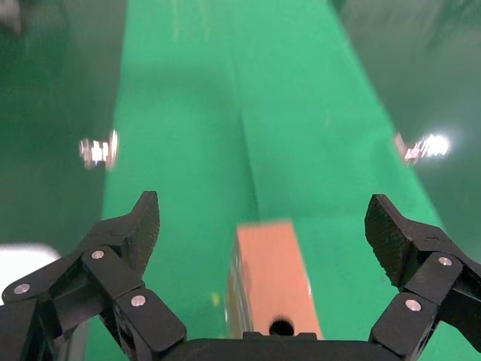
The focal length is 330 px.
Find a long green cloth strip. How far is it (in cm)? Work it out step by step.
Position in the image: (254, 127)
Edges: (116, 167), (411, 170)
Size in pixels = sqrt((411 - 116)**2 + (170 - 167)**2) = 295 px
Real size ~ 56.0 cm
Distance from the camera = focal length * real size / size in pixels = 330 * 56.0 / 295 = 62.6 cm
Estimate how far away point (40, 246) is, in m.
0.528
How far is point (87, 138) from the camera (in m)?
0.650
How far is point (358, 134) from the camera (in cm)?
67.8
